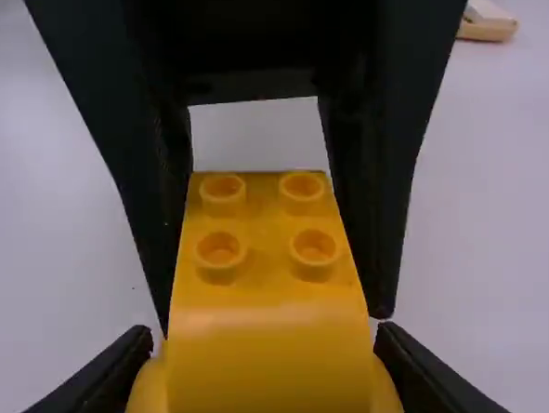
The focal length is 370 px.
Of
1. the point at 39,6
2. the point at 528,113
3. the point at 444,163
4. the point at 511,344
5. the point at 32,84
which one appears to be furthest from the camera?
the point at 528,113

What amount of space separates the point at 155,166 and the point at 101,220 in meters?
0.092

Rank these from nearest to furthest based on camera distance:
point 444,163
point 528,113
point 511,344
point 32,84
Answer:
point 511,344 → point 444,163 → point 32,84 → point 528,113

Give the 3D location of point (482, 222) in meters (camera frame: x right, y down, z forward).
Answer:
(0.095, 0.007, 0.167)

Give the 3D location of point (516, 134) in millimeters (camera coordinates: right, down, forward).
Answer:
(150, -45, 229)

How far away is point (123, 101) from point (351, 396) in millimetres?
67

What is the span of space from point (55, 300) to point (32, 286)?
0.036ft

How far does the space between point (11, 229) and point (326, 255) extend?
0.446ft

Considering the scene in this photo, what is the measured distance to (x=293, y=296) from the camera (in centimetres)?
6.3

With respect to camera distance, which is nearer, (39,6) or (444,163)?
(39,6)

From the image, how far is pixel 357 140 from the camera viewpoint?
0.088m

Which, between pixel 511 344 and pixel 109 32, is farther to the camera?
pixel 511 344

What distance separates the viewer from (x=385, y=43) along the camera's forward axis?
0.072 metres

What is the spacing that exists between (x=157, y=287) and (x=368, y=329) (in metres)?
0.047

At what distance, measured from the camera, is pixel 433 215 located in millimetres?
168

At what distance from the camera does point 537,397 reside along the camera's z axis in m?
0.111

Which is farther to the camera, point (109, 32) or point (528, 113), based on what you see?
point (528, 113)

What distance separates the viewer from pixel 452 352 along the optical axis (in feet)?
0.393

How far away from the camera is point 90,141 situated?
18.9cm

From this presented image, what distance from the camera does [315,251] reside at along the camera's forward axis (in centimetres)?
7.1

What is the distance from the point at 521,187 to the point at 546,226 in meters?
0.028

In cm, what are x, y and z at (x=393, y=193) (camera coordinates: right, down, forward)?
(2.6, -0.3, 7.9)

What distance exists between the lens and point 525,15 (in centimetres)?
44.2
